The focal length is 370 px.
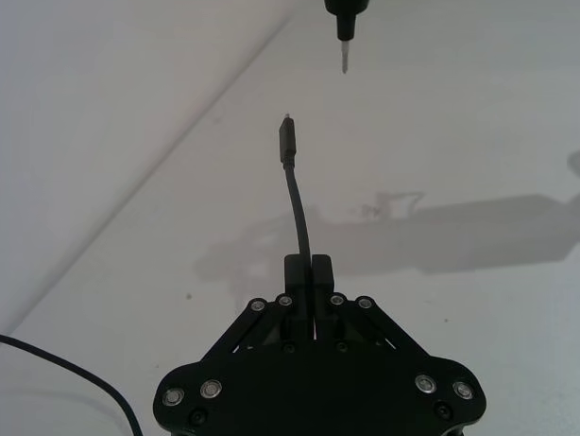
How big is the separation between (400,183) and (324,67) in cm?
29.2

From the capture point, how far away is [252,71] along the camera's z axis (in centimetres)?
63.6

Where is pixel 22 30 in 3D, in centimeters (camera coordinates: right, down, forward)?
(-26.0, -18.1, 36.0)

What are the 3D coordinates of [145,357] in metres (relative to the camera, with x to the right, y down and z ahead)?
(-0.126, 0.122, 0.323)

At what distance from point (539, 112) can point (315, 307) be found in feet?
1.226

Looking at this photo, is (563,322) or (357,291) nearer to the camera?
(563,322)

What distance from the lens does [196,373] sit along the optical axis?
10.7cm

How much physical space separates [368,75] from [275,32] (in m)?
0.273

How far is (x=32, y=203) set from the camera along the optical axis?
16.27 inches

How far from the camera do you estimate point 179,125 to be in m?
0.574

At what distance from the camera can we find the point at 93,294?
39.1 centimetres

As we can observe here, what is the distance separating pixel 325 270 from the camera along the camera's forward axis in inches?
6.29

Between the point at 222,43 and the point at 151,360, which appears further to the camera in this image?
the point at 222,43

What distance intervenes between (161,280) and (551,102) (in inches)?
17.66

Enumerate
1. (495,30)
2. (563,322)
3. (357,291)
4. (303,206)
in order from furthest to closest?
(495,30) → (303,206) → (357,291) → (563,322)

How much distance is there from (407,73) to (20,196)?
494 millimetres

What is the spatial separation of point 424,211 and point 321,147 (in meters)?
0.154

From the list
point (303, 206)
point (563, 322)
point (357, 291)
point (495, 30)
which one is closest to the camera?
point (563, 322)

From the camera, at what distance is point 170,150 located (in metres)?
0.544

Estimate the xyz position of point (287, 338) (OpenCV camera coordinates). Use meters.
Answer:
(-0.001, 0.046, 0.143)

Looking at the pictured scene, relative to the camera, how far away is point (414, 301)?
28.4 cm

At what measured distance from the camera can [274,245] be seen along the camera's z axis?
1.188 feet
